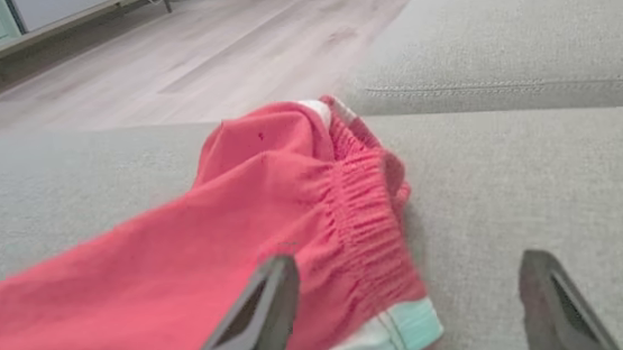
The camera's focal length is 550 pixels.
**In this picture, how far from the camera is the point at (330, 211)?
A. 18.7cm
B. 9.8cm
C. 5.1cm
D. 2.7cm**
A

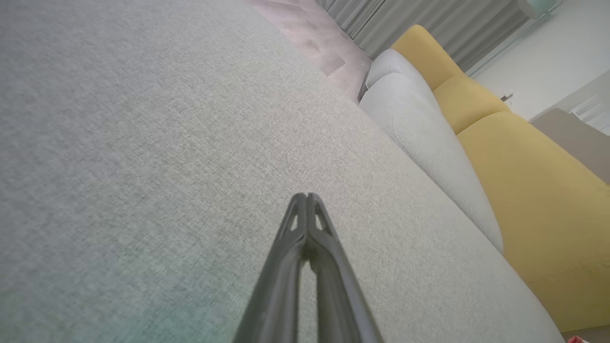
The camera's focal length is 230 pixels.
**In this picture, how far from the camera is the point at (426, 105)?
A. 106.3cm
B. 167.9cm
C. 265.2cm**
A

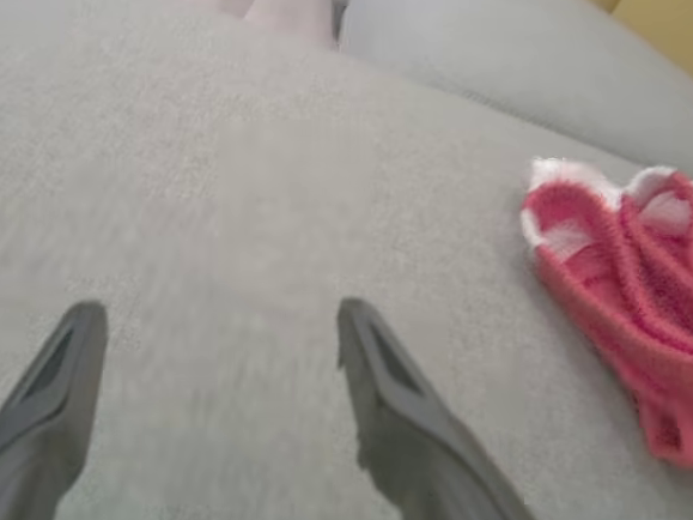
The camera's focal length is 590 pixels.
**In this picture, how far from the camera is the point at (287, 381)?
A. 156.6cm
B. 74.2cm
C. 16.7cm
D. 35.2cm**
C

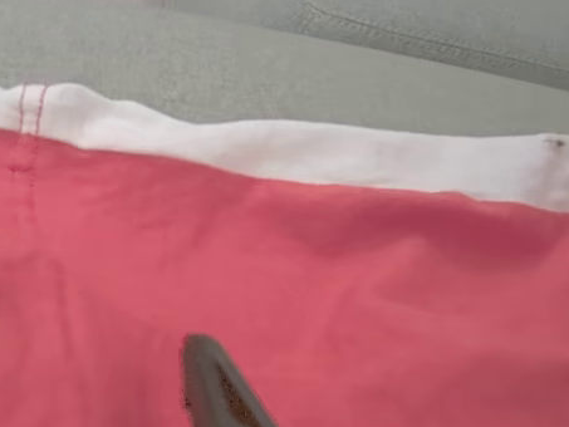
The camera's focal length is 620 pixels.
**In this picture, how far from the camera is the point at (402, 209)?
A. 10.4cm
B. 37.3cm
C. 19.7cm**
C

